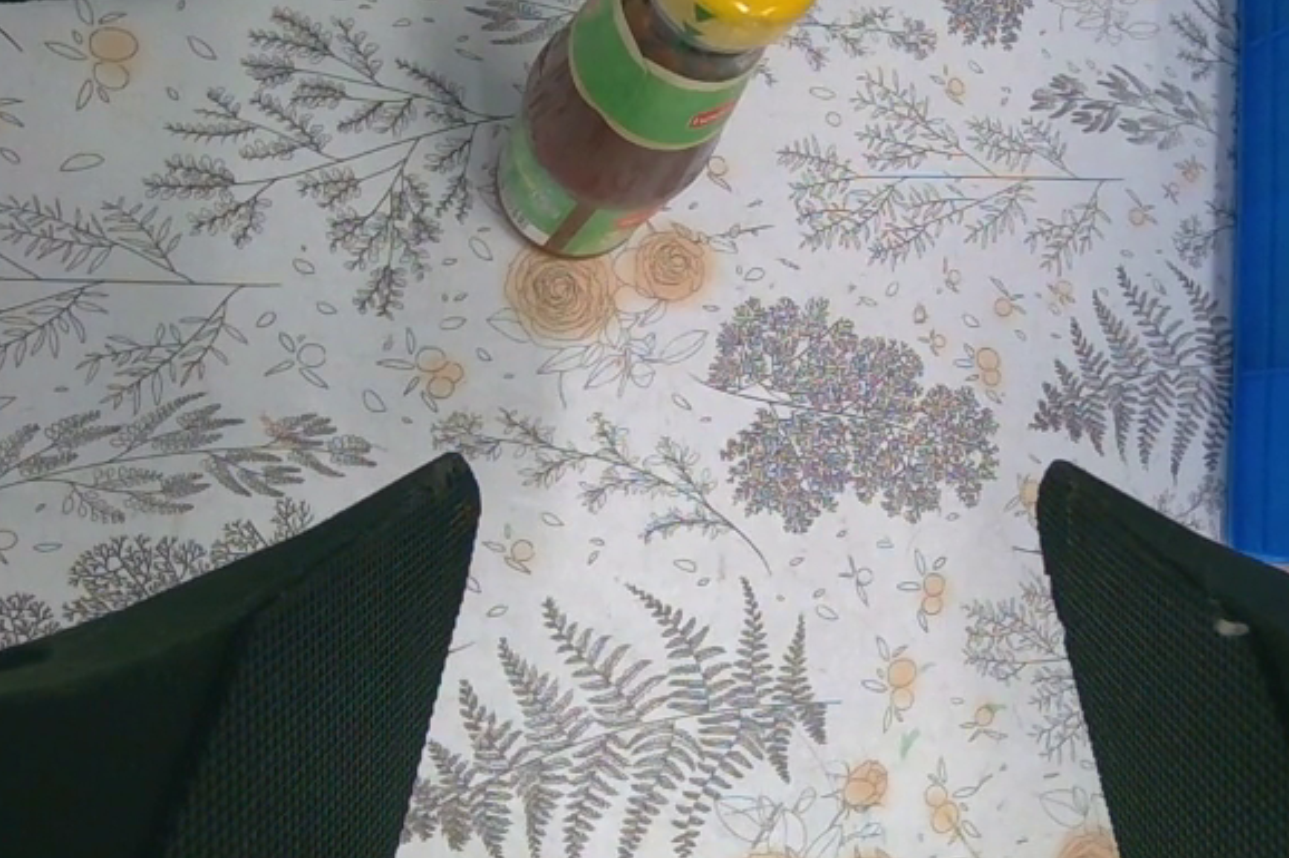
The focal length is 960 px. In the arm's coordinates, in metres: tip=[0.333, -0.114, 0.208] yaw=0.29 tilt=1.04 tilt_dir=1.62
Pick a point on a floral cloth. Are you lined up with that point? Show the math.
Floral cloth: pixel (195, 299)
Where the gripper would land if lowered vertically: (550, 473)
Error right in the image ≈ -0.112 m
Error up in the image ≈ 0.053 m
Image right, in the arm's axes = (cos(yaw), sin(yaw)) = (cos(0.29), sin(0.29)) = (0.958, 0.286)
Image up, in the arm's axes = (-sin(yaw), cos(yaw)) = (-0.286, 0.958)
Move = error right × image right + error up × image up = -0.112 × (0.958, 0.286) + 0.053 × (-0.286, 0.958) = (-0.122, 0.019) m
Target = tip + move = (0.333, -0.114) + (-0.122, 0.019) = (0.211, -0.095) m
Length of the move = √((-0.122)² + 0.019²) = 0.123 m
Lined up (within 0.02 m)? 0.123 ≥ 0.02, so no
